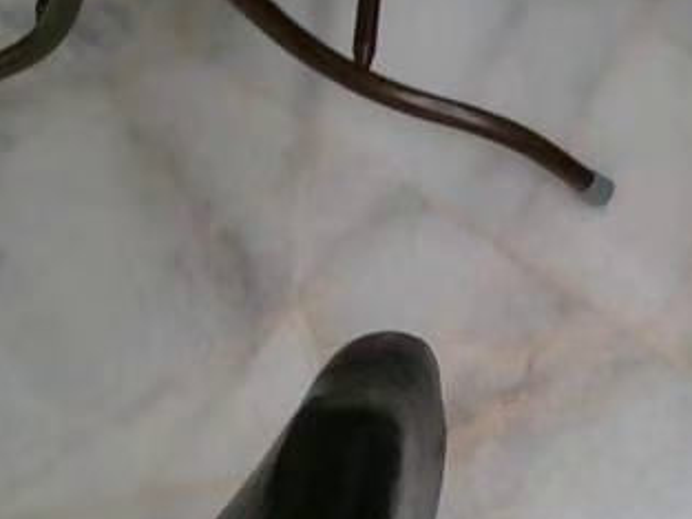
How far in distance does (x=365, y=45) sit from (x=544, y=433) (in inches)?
13.13

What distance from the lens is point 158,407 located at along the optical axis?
2.447ft

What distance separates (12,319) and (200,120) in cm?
24.4

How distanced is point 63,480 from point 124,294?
0.164 metres

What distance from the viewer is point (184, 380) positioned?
0.752 m

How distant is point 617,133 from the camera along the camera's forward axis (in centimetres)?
78.8

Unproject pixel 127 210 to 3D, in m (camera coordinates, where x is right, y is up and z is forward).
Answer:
(-0.195, 0.043, 0.836)

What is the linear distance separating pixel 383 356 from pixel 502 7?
32.49 inches

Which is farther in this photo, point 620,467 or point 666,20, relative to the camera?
point 666,20

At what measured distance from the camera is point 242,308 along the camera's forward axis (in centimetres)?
77.0

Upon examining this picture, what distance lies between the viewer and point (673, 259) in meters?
0.728

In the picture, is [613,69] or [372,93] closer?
[372,93]

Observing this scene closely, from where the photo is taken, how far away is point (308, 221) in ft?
2.600

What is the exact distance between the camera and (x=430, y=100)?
679mm

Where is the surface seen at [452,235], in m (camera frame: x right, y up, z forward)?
(0.093, 0.021, 0.765)

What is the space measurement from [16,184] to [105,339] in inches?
7.60

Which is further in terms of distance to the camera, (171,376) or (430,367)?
(171,376)

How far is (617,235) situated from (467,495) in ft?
0.847

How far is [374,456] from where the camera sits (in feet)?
0.216

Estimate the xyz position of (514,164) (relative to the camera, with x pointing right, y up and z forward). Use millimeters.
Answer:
(150, 85, 785)

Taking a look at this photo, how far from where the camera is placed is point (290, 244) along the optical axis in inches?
31.00

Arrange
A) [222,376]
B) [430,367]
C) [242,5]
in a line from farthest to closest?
1. [222,376]
2. [242,5]
3. [430,367]

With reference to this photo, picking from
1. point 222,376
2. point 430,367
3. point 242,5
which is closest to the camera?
point 430,367
